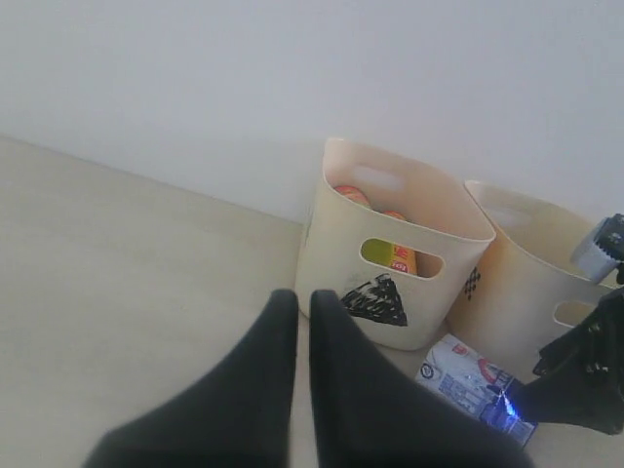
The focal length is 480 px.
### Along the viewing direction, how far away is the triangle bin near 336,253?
about 44.6 cm

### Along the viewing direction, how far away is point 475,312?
about 50.2 cm

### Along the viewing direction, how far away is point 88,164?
about 67.4 cm

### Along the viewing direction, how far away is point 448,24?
about 56.7 cm

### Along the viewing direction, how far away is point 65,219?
about 53.7 cm

